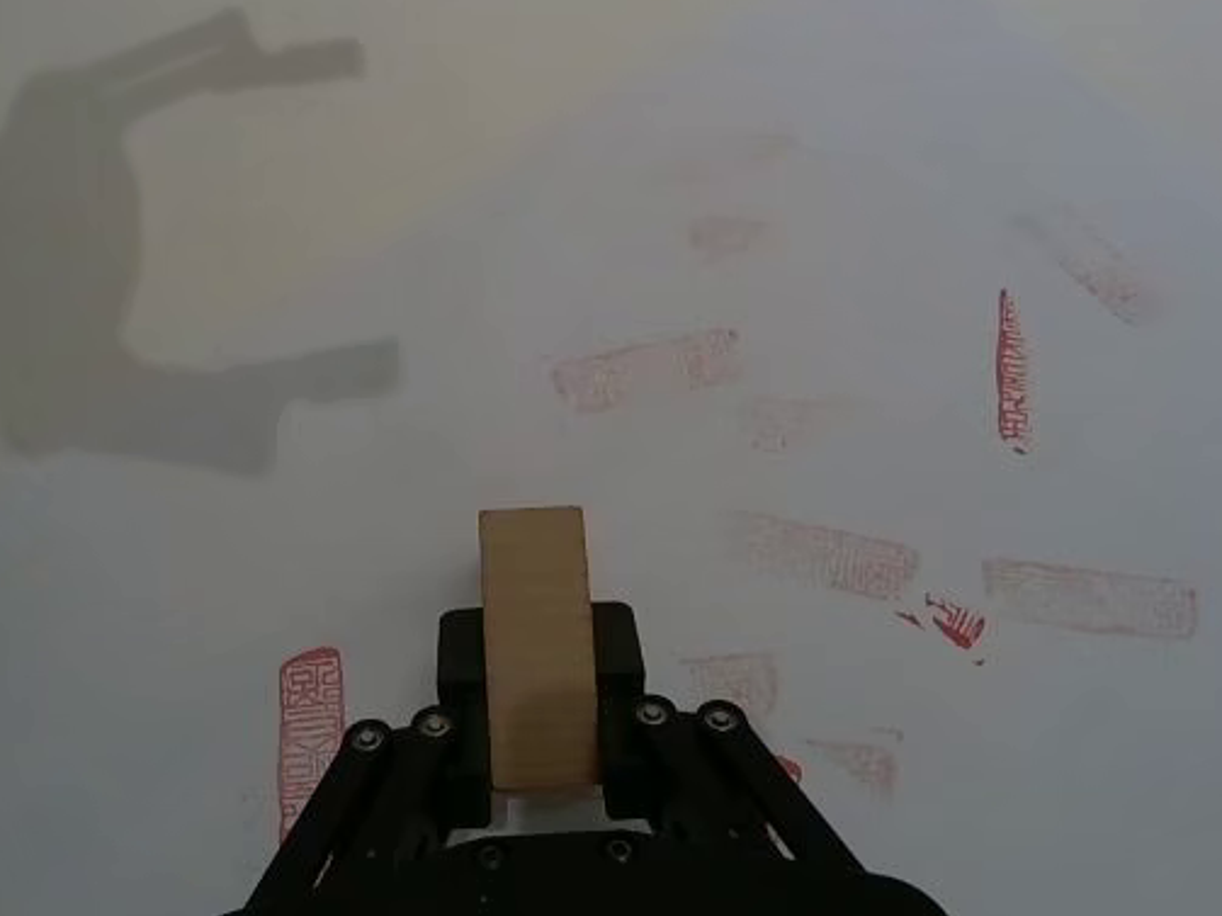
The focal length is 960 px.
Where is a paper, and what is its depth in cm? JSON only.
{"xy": [895, 368], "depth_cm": 19.8}
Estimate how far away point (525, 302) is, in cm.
21.1
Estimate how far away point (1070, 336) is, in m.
0.197
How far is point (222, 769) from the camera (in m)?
0.190
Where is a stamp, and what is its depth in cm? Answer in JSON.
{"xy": [1041, 594], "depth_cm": 18.2}
